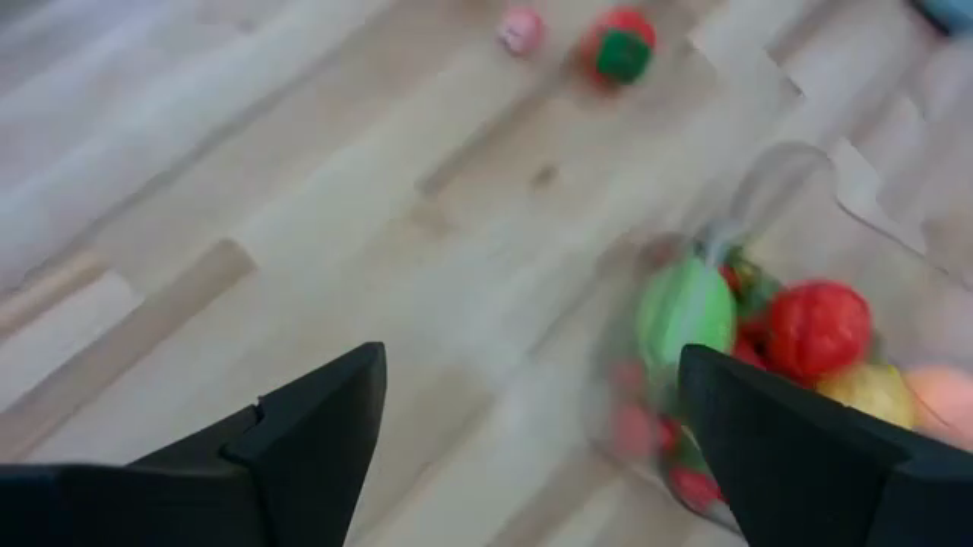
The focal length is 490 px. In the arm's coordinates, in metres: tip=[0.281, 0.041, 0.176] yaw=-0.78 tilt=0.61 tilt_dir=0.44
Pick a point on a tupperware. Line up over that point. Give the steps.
Tupperware: pixel (791, 198)
Spot straight below the gripper: (436, 380)
Gap right in the picture ≈ 0.243 m
Gap up in the picture ≈ 0.125 m
Picture right, in the arm's axes = (cos(yaw), sin(yaw)) = (cos(-0.78), sin(-0.78)) = (0.711, -0.703)
Picture up, in the arm's axes = (-sin(yaw), cos(yaw)) = (0.703, 0.711)
Move = gap right · picture right + gap up · picture up = 0.243 · (0.711, -0.703) + 0.125 · (0.703, 0.711) = (0.261, -0.082) m
Target = tip + move = (0.281, 0.041) + (0.261, -0.082) = (0.542, -0.041) m
Length of the move = √(0.261² + (-0.082)²) = 0.274 m
Lined up before the move (within 0.02 m)? 0.274 ≥ 0.02, so no
